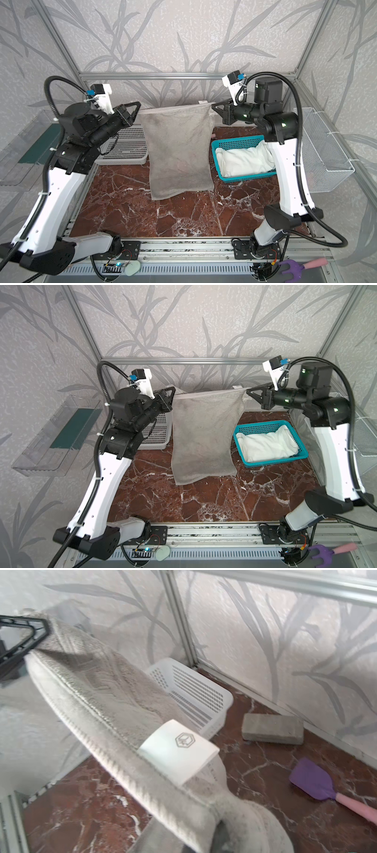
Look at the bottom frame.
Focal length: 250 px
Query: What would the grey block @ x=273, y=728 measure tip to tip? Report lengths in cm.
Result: 16.3 cm
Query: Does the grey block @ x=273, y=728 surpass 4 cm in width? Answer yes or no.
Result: Yes
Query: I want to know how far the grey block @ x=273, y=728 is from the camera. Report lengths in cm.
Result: 68.4 cm
